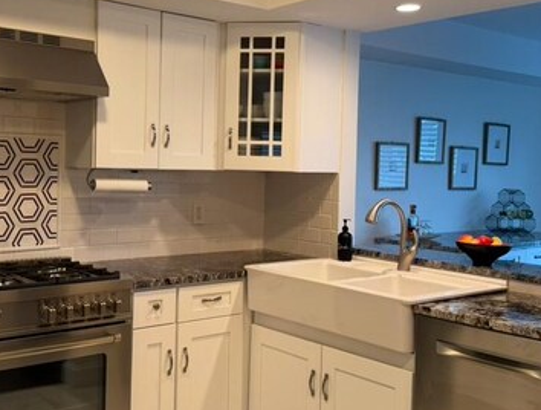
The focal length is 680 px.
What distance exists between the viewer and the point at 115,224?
3.53m

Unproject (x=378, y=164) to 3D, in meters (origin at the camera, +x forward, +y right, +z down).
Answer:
(5.28, 0.81, -0.31)

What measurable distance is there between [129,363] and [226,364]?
0.60 meters

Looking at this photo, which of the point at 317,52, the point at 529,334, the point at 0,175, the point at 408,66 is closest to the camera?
the point at 529,334

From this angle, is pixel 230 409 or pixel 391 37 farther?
pixel 391 37

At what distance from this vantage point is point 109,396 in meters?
2.87

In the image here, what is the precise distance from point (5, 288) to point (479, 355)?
69.7 inches

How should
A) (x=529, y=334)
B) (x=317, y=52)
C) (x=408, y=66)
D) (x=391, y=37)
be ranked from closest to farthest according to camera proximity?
(x=529, y=334) → (x=317, y=52) → (x=391, y=37) → (x=408, y=66)

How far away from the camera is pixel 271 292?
3269 mm

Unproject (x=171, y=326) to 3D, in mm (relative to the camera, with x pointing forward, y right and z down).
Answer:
(3120, -455, 557)

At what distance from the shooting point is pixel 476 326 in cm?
253

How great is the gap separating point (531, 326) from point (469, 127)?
4.07 m

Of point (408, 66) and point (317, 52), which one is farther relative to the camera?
point (408, 66)

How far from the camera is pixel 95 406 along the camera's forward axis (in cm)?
286

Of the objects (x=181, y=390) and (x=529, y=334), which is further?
(x=181, y=390)

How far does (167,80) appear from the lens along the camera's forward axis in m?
3.35

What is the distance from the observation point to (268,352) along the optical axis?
3343 mm

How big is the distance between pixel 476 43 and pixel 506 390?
358 centimetres

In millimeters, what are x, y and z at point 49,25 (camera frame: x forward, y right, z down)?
(2924, -983, -800)

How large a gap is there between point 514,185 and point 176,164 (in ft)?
14.5

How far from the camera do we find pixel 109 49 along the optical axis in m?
3.11

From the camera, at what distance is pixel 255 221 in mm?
4209

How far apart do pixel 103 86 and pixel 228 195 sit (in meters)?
1.31
